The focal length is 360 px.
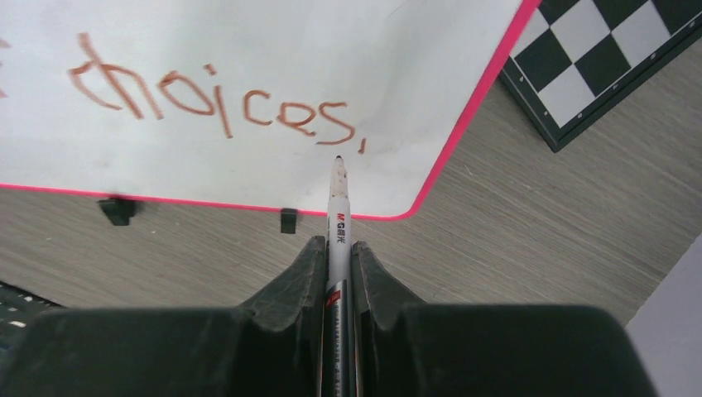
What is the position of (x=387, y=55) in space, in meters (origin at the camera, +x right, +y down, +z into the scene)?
(0.018, -0.063, 0.152)

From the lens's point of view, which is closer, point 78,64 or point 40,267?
point 78,64

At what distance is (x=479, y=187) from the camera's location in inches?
12.87

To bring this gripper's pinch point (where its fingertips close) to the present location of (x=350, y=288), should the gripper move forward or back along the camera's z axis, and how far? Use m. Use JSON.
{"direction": "back", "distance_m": 0.029}

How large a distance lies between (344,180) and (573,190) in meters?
0.271

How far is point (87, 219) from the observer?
315 millimetres

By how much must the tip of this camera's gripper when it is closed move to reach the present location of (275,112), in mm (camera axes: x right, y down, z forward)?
(-34, -66, 38)

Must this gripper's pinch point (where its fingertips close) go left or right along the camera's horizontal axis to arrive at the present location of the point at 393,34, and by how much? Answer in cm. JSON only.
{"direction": "right", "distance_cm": 2.2}

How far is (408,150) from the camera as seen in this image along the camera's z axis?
0.701 feet

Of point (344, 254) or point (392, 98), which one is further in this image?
point (392, 98)

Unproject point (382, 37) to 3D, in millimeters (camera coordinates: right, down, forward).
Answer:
(15, -67, 144)

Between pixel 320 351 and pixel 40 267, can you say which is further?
pixel 40 267

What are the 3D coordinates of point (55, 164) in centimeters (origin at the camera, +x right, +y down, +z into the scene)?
(-20.3, -2.7, 24.7)

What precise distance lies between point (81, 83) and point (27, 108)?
4.9cm

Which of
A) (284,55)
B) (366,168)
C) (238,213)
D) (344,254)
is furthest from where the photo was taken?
(238,213)

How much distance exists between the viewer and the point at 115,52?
0.158 m

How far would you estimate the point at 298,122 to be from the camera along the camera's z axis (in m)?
0.195

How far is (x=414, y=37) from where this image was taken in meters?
0.144

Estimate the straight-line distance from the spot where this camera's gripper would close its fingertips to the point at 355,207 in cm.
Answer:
13.7

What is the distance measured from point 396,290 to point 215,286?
28.9cm

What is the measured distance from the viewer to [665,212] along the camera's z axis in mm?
344

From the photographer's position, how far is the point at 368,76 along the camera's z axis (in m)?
0.163

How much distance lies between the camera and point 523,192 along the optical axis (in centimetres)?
33.0

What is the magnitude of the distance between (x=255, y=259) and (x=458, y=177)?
201 millimetres

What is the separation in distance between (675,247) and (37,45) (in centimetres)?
51.9

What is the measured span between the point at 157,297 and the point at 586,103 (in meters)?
0.417

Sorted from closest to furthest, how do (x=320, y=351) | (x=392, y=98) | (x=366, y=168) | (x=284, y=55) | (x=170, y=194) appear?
(x=320, y=351) → (x=284, y=55) → (x=392, y=98) → (x=366, y=168) → (x=170, y=194)
